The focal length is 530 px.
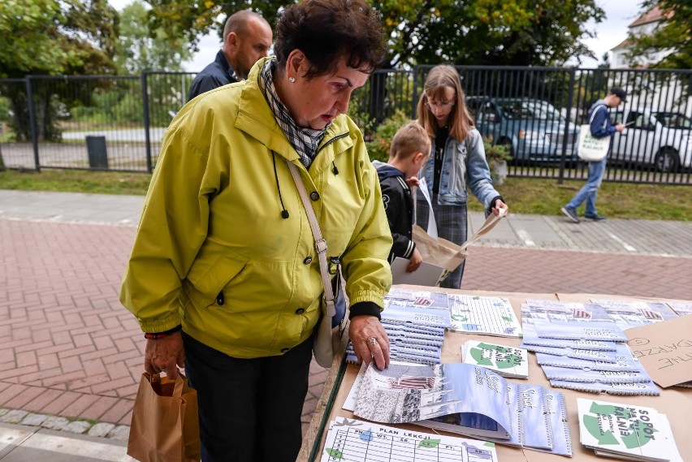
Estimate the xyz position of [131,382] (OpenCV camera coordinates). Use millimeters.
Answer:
(-1331, 936, 3295)

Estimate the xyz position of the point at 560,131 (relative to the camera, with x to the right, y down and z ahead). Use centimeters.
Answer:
(414, -193, 1029)

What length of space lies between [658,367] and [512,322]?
470 millimetres

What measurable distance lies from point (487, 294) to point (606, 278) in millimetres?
3808

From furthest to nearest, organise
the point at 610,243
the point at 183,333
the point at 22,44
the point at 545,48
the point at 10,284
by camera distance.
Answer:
1. the point at 545,48
2. the point at 22,44
3. the point at 610,243
4. the point at 10,284
5. the point at 183,333

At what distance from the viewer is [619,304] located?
2090 mm

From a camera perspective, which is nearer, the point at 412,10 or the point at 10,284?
the point at 10,284

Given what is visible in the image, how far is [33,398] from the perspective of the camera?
3.08 metres

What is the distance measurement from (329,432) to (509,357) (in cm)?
66

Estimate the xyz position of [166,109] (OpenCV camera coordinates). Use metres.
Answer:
(-3.86, -2.63, 11.48)

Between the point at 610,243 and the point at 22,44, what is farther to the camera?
the point at 22,44

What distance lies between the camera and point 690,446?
1.25 meters

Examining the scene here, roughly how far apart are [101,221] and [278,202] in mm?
6921

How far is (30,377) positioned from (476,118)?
881 centimetres

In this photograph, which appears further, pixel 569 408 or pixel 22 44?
pixel 22 44

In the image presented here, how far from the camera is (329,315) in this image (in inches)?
66.4

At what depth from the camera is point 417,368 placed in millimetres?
1568

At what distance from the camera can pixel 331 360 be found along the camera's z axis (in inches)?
67.1

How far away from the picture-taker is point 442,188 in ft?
11.0

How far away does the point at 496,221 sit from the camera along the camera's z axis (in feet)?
8.75

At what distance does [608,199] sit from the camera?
9.65 metres

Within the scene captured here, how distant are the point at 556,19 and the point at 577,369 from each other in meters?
16.7

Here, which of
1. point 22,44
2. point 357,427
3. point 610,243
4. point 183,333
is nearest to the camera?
point 357,427
